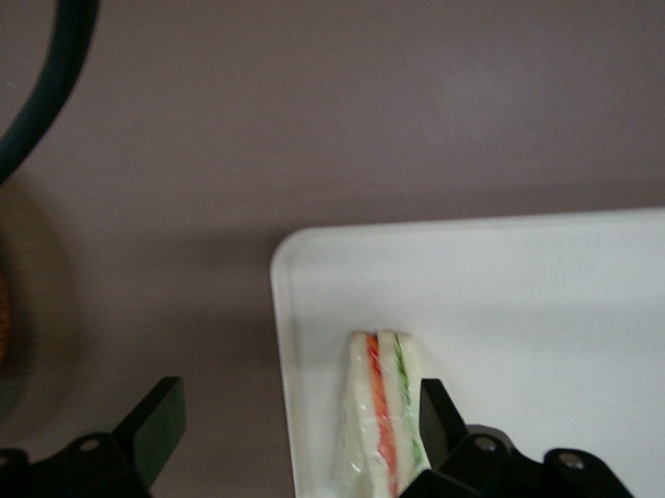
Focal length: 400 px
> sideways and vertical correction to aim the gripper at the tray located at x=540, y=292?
Correction is 162 mm right and 4 mm up.
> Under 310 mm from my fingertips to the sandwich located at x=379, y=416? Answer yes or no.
Yes
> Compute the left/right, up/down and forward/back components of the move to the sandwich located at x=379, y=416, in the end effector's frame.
Shift 43 mm right, 73 mm down and 95 mm forward.
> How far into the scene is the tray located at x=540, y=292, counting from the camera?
291 mm or so.
